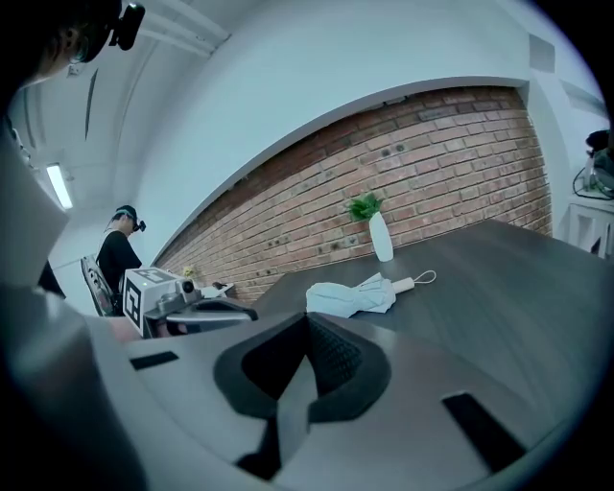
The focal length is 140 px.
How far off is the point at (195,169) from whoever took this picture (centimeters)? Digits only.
84.2
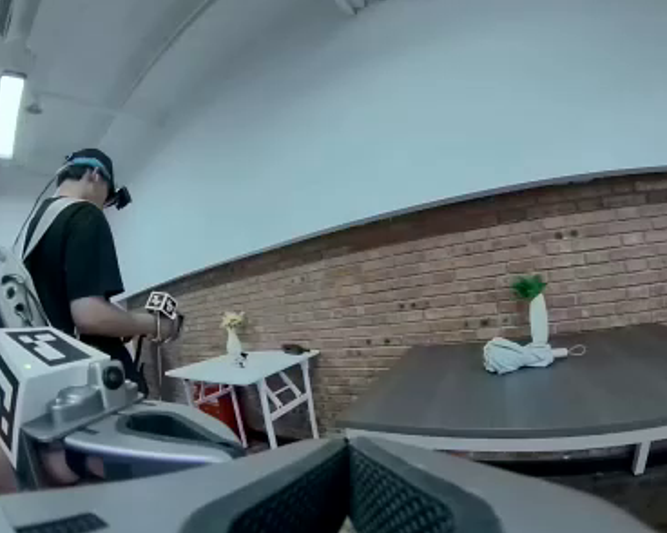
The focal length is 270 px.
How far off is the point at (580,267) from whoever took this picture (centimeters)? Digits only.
94.3
